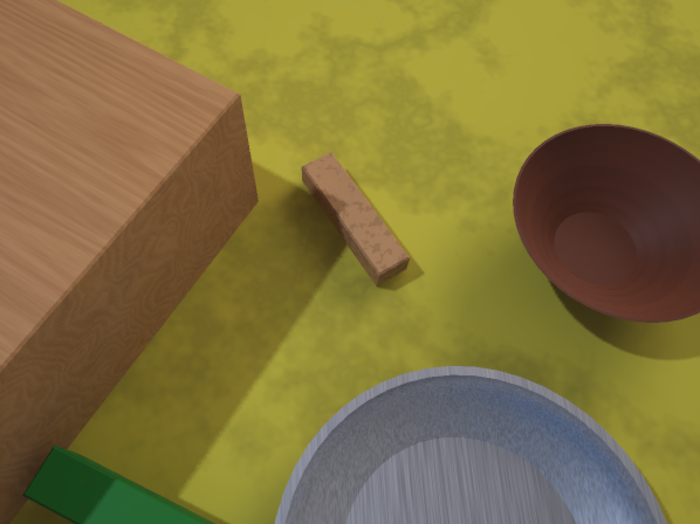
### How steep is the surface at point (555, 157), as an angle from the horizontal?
Approximately 51 degrees

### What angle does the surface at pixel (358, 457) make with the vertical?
Approximately 65 degrees

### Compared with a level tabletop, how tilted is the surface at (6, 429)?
Approximately 90 degrees

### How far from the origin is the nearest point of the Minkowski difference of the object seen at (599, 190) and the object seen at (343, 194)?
Approximately 43 mm

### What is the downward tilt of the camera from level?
Approximately 64 degrees

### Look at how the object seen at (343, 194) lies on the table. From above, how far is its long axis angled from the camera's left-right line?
Approximately 57 degrees

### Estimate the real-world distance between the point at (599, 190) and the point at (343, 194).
Approximately 114 mm

